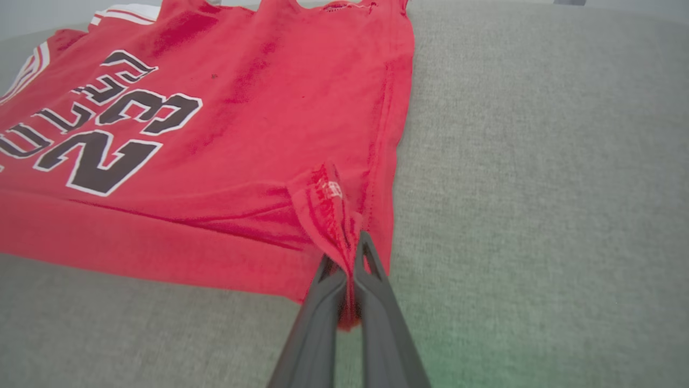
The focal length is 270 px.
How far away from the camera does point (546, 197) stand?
136 mm

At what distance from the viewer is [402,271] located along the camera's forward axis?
124 millimetres

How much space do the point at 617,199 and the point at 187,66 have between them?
292mm

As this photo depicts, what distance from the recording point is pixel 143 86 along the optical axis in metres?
0.195

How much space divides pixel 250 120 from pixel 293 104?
1.14 inches

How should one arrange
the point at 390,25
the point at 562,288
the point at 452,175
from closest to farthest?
the point at 562,288, the point at 452,175, the point at 390,25

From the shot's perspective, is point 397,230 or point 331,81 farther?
point 331,81

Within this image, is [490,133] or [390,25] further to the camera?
[390,25]

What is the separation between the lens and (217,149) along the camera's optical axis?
0.509 feet

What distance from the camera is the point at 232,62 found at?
0.623 ft

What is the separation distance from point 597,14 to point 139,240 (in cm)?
40.1

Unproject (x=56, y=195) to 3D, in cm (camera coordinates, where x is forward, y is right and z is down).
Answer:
(14.5, -16.5, 0.2)

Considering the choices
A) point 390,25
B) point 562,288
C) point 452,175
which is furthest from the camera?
point 390,25

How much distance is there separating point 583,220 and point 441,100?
10.4 centimetres

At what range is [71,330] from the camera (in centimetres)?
13.0

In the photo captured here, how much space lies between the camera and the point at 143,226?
0.424 feet

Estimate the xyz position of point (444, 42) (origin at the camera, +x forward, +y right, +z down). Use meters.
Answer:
(0.213, 0.082, -0.122)

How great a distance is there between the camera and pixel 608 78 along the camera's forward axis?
0.181 m

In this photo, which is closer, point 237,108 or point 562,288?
point 562,288

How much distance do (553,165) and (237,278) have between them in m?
0.175

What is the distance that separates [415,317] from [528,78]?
0.181 meters

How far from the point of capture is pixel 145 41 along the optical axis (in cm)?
22.0

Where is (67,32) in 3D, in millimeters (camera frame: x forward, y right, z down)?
(252, -282, -164)
